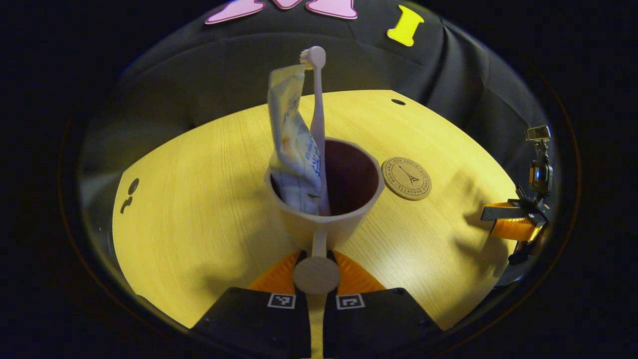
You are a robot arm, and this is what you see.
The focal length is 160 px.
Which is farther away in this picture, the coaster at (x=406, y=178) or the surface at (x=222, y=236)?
The coaster at (x=406, y=178) is the farther one.
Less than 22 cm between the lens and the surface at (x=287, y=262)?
yes
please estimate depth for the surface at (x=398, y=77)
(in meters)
Close to 0.445 m.
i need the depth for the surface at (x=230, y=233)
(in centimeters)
16.0 cm, roughly.
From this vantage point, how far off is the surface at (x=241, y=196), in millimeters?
Looks like 193 mm.
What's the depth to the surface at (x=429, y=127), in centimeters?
That's 34.5 cm.
